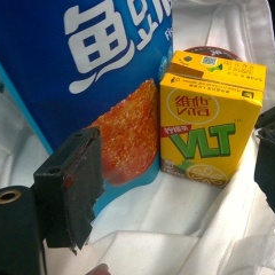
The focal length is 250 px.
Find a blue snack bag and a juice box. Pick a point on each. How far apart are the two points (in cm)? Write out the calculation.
Blue snack bag: at (86, 69), depth: about 12.0 cm
Juice box: at (209, 123), depth: about 16.9 cm
Gap in the image plane: about 7.3 cm
Depth gap = 16.9 - 12.0 = 4.9 cm
Total distance = sqrt(gap in the image plane^2 + depth gap^2) = sqrt(7.3^2 + 4.9^2) = 8.8 cm
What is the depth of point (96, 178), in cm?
9.1
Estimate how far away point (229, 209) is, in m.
0.17
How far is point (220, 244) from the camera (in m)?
0.16
